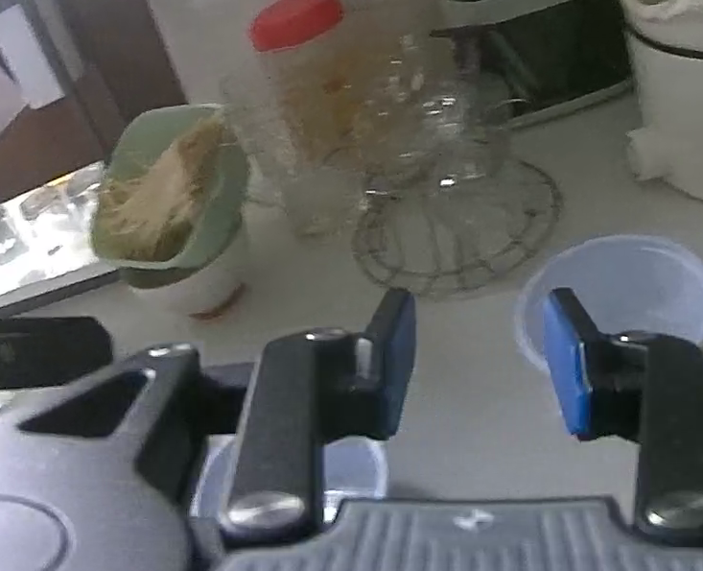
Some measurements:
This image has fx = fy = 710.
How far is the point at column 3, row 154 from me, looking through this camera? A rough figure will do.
~63 centimetres

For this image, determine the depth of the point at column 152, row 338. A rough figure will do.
~59 centimetres

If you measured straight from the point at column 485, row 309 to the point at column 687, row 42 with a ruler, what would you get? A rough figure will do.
~22 centimetres

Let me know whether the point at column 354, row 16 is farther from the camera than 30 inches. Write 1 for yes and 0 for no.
0

